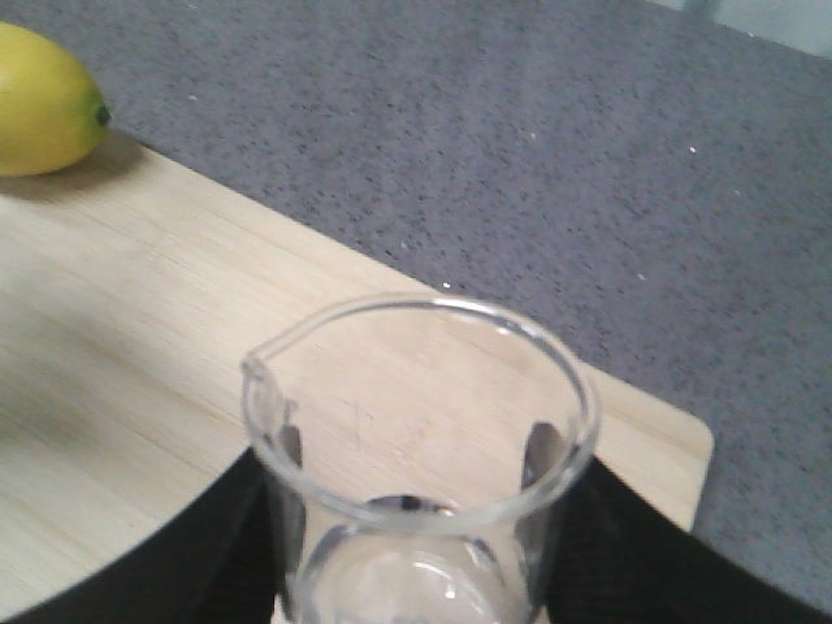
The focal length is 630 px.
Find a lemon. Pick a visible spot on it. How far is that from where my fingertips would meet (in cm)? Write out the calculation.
Where the fingertips would meet: at (424, 471), depth: about 11.7 cm
Lemon: at (53, 111), depth: about 26.8 cm
Forward = object depth - fingertip depth = 26.8 - 11.7 = 15.1 cm
Right of the fingertips: about -15.4 cm
Down from the fingertips: about -11.0 cm
Straight-line distance = sqrt(forward^2 + right^2 + down^2) = sqrt(15.1^2 + (-15.4)^2 + (-11.0)^2) = 24.2 cm
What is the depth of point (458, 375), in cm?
14.9
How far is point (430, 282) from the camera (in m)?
0.310
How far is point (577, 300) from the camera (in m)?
0.311
